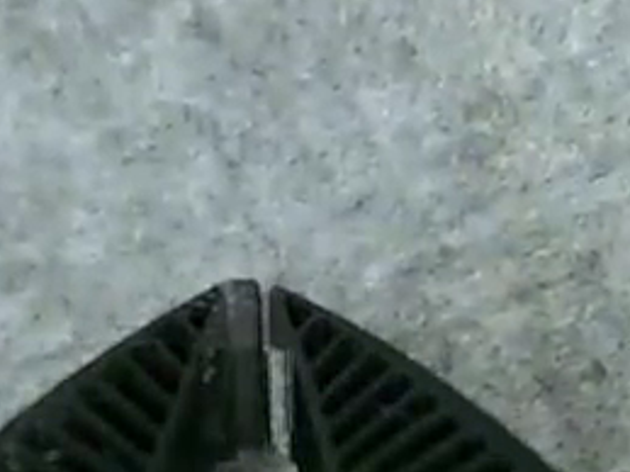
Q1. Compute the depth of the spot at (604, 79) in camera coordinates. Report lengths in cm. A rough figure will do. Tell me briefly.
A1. Depth: 11 centimetres.

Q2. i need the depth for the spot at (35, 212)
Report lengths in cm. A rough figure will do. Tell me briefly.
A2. Close to 11 centimetres.

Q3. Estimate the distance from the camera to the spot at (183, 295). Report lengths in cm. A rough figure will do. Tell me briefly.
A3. Looks like 11 centimetres.

